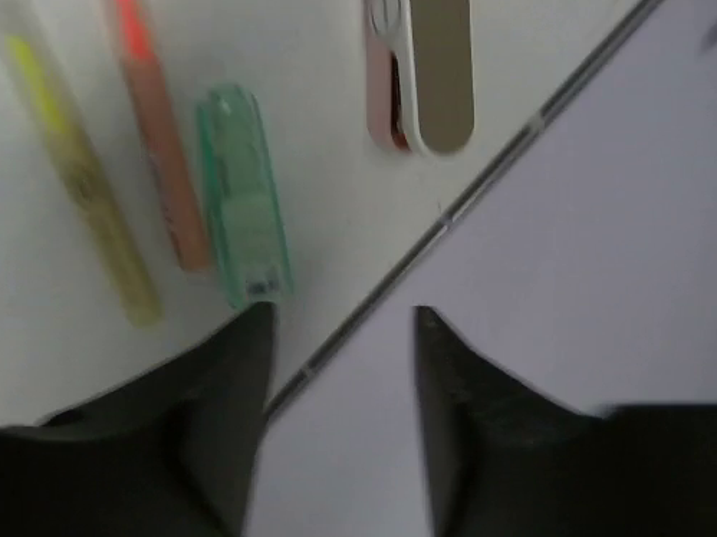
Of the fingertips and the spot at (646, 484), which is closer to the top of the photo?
the fingertips
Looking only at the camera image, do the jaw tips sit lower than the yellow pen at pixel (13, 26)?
yes
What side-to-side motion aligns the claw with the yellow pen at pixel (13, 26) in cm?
9.3 cm to the left
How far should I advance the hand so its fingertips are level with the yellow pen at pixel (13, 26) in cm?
6.6 cm
